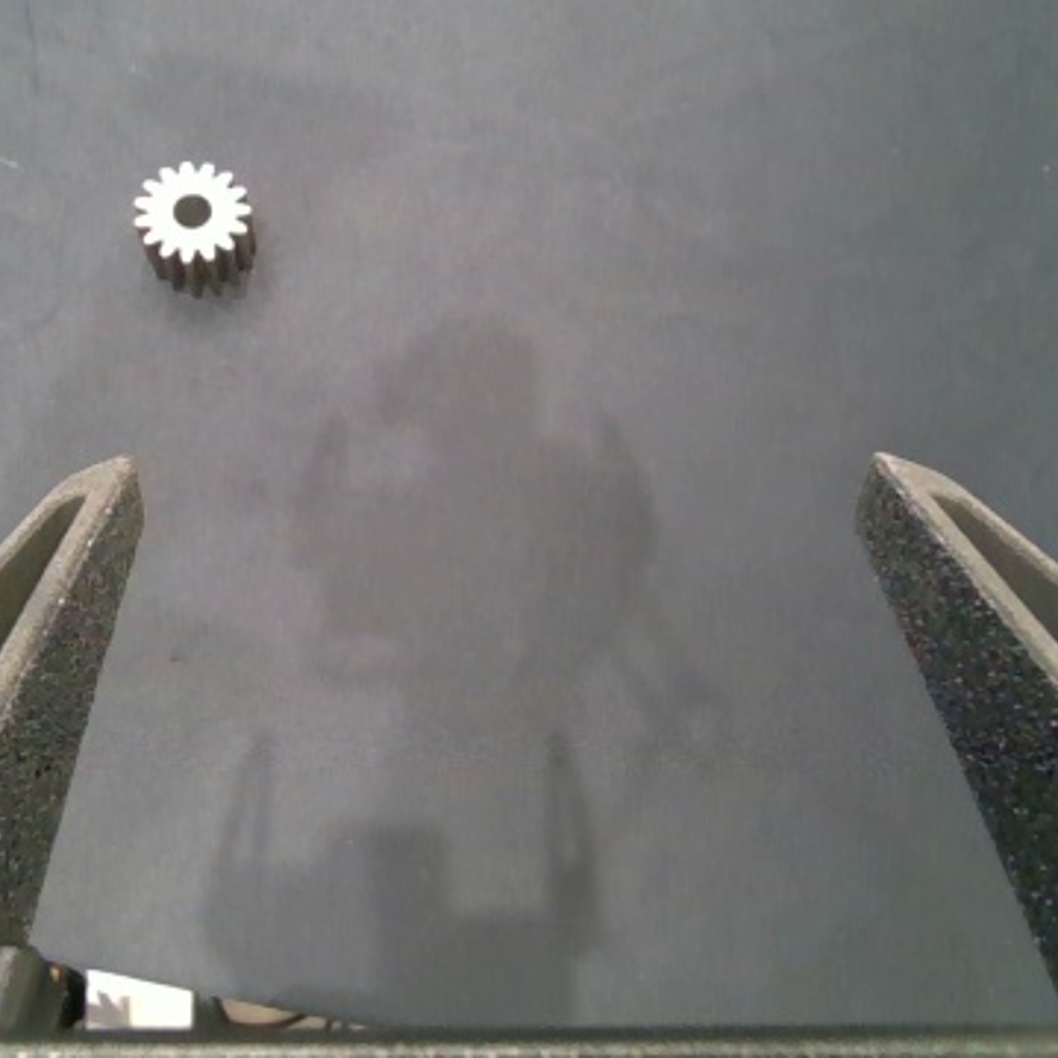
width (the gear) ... 4.1 cm
